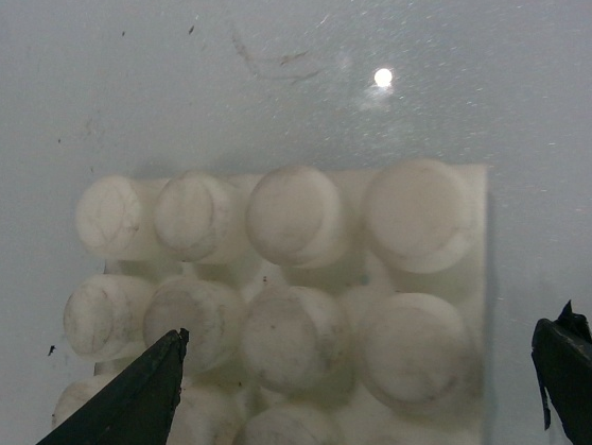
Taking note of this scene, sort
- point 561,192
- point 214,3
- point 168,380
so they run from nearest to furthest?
point 168,380 < point 561,192 < point 214,3

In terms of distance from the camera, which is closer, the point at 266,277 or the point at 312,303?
the point at 312,303

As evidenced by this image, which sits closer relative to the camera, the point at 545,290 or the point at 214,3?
the point at 545,290

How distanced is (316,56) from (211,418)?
0.385ft

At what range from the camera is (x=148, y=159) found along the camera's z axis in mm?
165

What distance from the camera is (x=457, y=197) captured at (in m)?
0.10

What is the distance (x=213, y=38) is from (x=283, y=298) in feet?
0.36

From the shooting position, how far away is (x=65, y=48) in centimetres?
19.6

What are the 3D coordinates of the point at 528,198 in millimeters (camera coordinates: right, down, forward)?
(63, -7, 113)

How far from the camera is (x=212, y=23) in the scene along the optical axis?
0.16m

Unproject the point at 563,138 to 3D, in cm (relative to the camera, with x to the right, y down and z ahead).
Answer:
(7.2, -2.3, 11.2)

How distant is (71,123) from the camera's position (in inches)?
7.34

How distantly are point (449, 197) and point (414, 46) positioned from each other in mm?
61

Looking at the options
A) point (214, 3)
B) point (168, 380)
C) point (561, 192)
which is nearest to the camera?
point (168, 380)

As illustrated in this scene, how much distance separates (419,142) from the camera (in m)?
0.13

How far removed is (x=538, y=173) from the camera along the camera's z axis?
0.371ft

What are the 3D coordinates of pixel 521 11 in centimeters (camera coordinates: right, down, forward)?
(6.5, -6.1, 12.1)

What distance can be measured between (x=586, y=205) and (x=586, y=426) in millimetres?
56

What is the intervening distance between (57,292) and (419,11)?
0.569 feet

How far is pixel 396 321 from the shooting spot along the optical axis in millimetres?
96

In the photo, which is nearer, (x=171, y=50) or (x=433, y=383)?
(x=433, y=383)

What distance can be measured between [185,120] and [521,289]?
5.01 inches

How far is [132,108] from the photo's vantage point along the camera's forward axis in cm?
17.3
